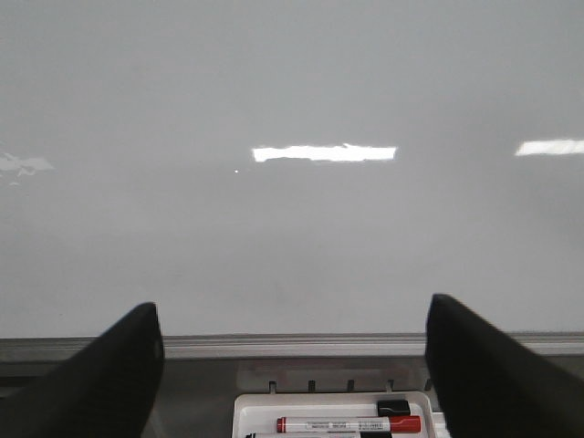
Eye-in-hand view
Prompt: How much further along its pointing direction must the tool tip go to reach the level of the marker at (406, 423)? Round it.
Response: 25 cm

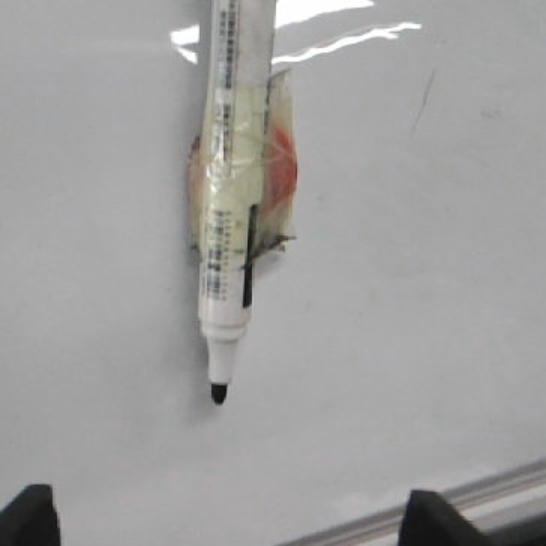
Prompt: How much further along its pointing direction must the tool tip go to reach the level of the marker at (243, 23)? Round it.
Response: 9 cm

